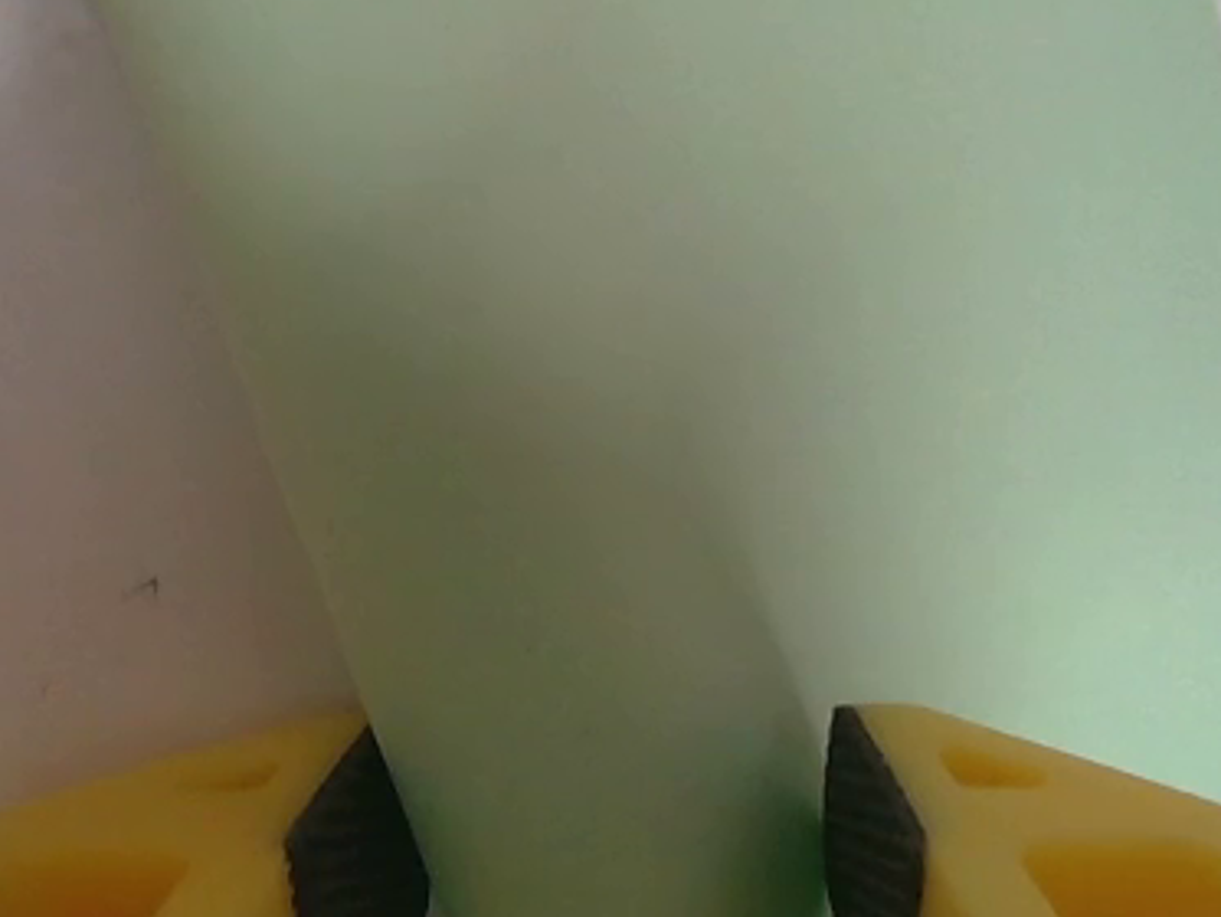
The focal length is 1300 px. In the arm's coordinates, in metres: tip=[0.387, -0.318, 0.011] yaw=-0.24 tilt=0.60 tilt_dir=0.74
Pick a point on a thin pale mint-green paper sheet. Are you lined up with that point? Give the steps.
Thin pale mint-green paper sheet: at (685, 86)
Spot straight below the gripper: (609, 761)
Error right in the image ≈ 0.006 m
Error up in the image ≈ 0.050 m
Image right, in the arm's axes = (cos(yaw), sin(yaw)) = (cos(-0.24), sin(-0.24)) = (0.971, -0.238)
Image up, in the arm's axes = (-sin(yaw), cos(yaw)) = (0.238, 0.971)
Move = error right × image right + error up × image up = 0.006 × (0.971, -0.238) + 0.050 × (0.238, 0.971) = (0.018, 0.047) m
Target = tip + move = (0.387, -0.318) + (0.018, 0.047) = (0.405, -0.271) m
Distance to move = √(0.018² + 0.047²) = 0.050 m
Lined up (within 0.02 m)? 0.050 ≥ 0.02, so no
